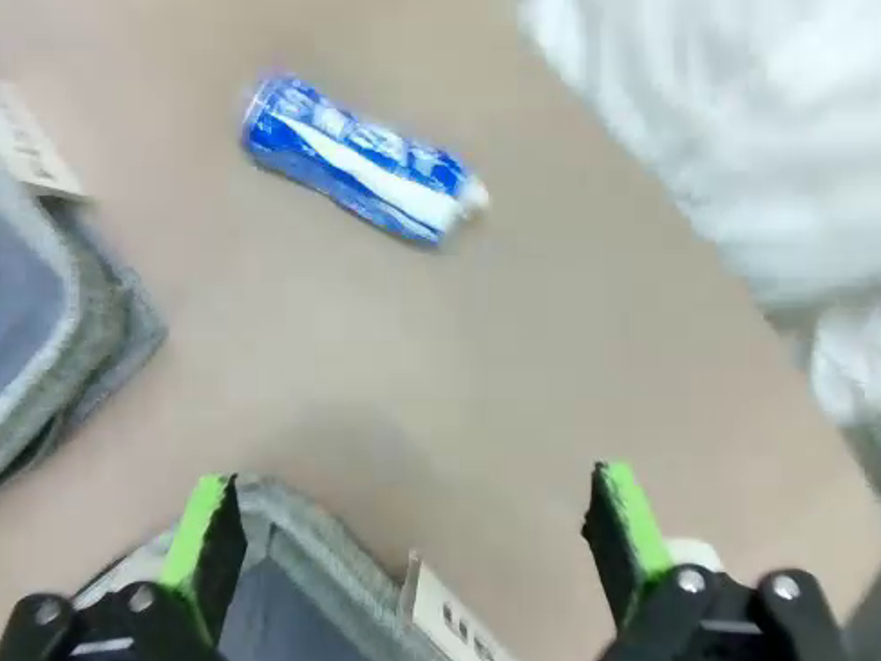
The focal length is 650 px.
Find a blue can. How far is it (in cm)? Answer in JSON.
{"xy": [360, 182], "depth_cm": 35.1}
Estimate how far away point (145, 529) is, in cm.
33.3
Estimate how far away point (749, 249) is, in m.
0.417
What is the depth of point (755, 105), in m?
0.350
